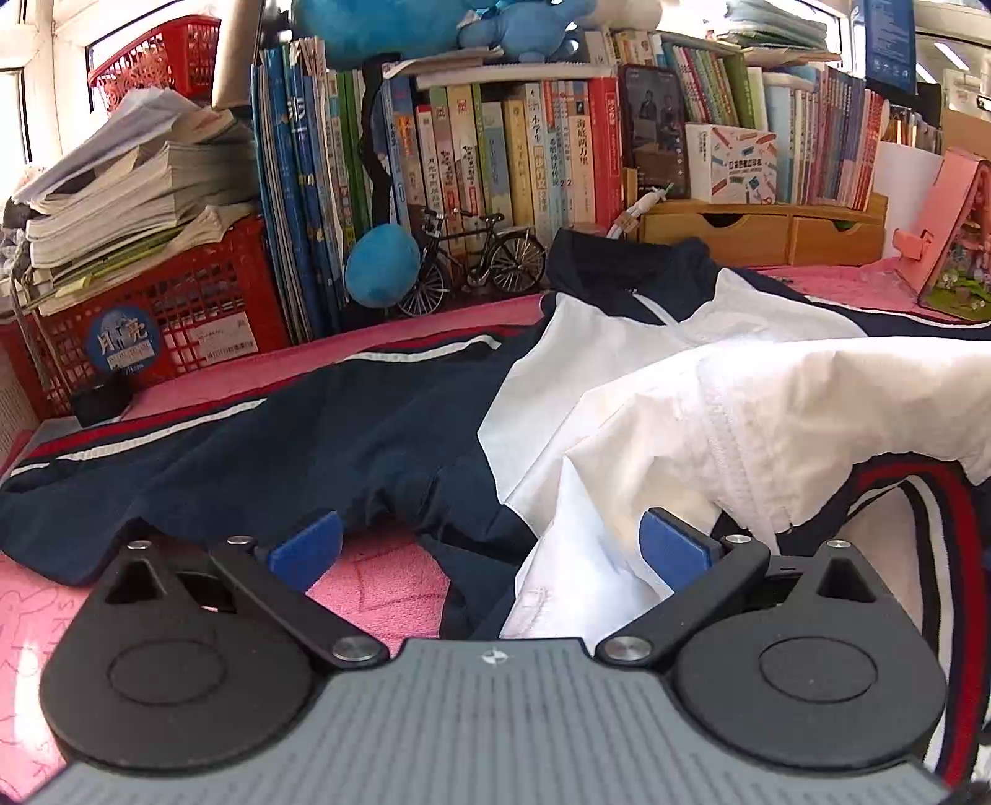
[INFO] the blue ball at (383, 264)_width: 8 centimetres.
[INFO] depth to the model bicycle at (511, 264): 46 centimetres.
